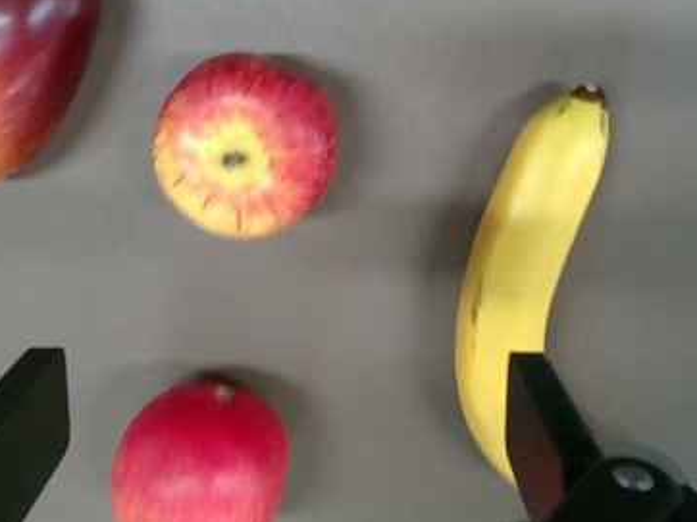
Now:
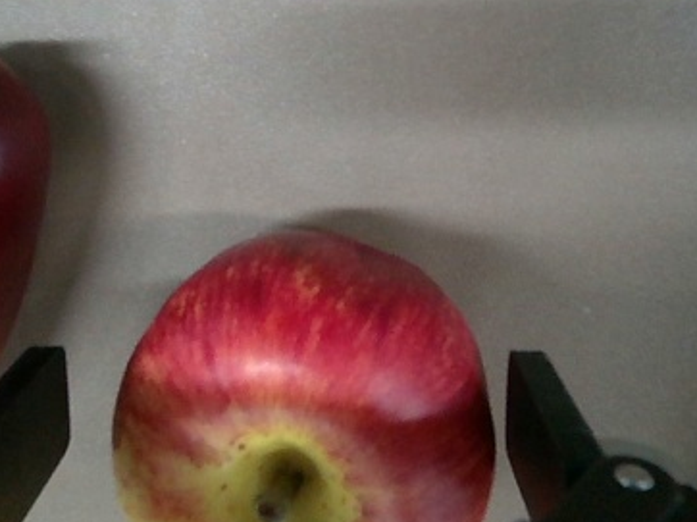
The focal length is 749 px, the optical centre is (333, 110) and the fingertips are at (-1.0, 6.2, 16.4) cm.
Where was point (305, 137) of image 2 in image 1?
[238, 12]
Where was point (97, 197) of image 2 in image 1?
[121, 40]
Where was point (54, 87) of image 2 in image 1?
out of view
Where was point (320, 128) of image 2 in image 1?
[247, 7]
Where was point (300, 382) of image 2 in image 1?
[248, 104]
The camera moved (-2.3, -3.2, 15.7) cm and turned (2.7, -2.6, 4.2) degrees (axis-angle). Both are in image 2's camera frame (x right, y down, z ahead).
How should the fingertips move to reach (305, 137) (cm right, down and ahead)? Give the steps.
In image 1: (238, 12)
Lens distortion: small
Without the rotation = (238, 12) rotated by (-2.7, 2.6, -4.2) degrees = (267, 54)
Shift in y = 54 - 137 = -83 px
Pixels from centre = 54 - 110 = -56 px
Depth = (focal length · move down - pixels from centre · move ahead) / shift = (749 · (-3.2) - (-56) · 15.7) / (-83) = (-2396.8 - (-879.2)) / (-83) = -1517.6 / (-83) = 18.3 cm
Right of the camera = (x - centre x) · depth / focal length = (305 - 333) · 18.3 / 749 = -0.7 cm
Down from the camera = (y - centre y) · depth / focal length = (137 - 110) · 18.3 / 749 = 0.7 cm
Offset = (right, down, depth) - fingertips = (-0.7, 0.7, 18.3) - (-1.0, 6.2, 16.4) = (0.3, -5.5, 1.9) cm
Between the fingers? no
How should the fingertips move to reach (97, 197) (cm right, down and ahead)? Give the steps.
In image 1: (121, 40)
Lens distortion: small
Without the rotation = (121, 40) rotated by (-2.7, 2.6, -4.2) degrees = (155, 90)
Shift in y = 90 - 197 = -107 px
Pixels from centre = 90 - 110 = -20 px
Depth = (focal length · move down - pixels from centre · move ahead) / shift = (749 · (-3.2) - (-20) · 15.7) / (-107) = (-2396.8 - (-314)) / (-107) = -2082.8 / (-107) = 19.5 cm
Right of the camera = (x - centre x) · depth / focal length = (97 - 333) · 19.5 / 749 = -6.1 cm
Down from the camera = (y - centre y) · depth / focal length = (197 - 110) · 19.5 / 749 = 2.3 cm
Offset = (right, down, depth) - fingertips = (-6.1, 2.3, 19.5) - (-1.0, 6.2, 16.4) = (-5.1, -3.9, 3.1) cm
Between the fingers? no
